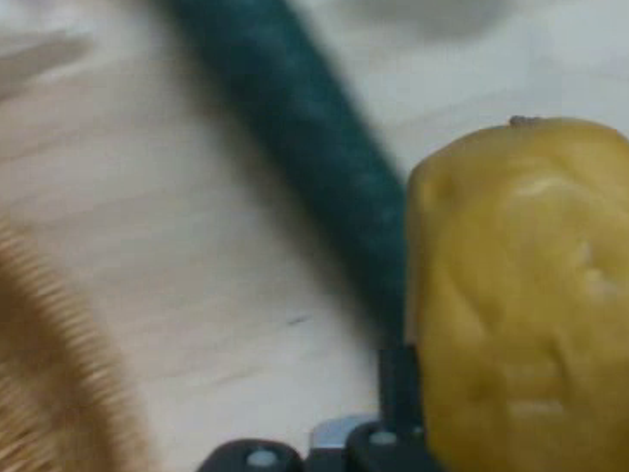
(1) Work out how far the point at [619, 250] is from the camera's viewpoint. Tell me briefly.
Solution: The depth of the point at [619, 250] is 16.0 cm.
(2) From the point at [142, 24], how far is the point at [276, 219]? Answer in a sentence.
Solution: The point at [142, 24] and the point at [276, 219] sit about 8.4 cm from each other.
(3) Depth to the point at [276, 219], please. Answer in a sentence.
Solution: As far as I can tell, the point at [276, 219] is 36.5 cm from the camera.
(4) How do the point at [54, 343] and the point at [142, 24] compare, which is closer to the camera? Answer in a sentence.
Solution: Weighing the point at [54, 343] against the point at [142, 24] for camera distance, the nearer is the point at [54, 343].
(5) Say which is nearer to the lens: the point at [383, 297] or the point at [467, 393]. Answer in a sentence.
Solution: From the camera's viewpoint, the closer of the point at [383, 297] and the point at [467, 393] is the point at [467, 393].
